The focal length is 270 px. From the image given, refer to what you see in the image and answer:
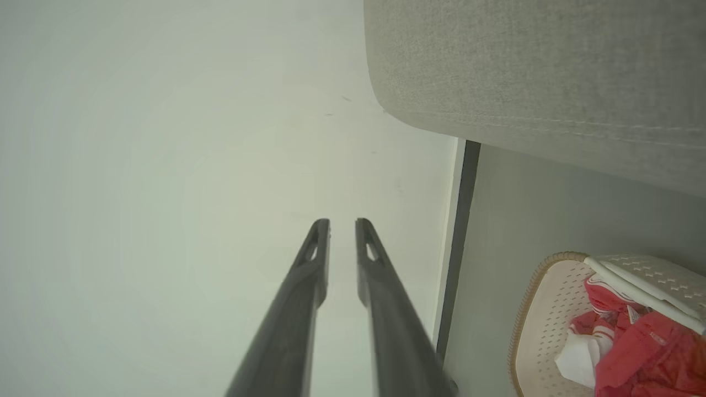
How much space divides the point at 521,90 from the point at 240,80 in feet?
1.756

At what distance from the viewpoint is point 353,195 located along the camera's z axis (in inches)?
26.50

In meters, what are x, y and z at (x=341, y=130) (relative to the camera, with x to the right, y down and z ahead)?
(-0.030, -0.202, 0.600)

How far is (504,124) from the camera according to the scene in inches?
7.23

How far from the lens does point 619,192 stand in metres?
0.383

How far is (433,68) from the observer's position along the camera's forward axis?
0.722 feet

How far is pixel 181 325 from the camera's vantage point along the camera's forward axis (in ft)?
2.454

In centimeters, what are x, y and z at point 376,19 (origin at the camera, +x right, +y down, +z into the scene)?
(2.5, -23.3, 30.5)

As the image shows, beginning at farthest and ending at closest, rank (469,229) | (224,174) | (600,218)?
(469,229) → (224,174) → (600,218)

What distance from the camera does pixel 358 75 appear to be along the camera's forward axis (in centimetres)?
55.7

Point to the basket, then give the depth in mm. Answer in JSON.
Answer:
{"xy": [529, 308], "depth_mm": 422}

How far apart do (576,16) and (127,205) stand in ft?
2.521

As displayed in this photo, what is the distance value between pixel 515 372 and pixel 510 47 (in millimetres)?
527

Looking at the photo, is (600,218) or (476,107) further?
(600,218)

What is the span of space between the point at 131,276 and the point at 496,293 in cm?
92.3

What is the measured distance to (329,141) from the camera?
0.608 m

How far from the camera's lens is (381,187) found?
676mm

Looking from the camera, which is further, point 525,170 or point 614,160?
point 525,170
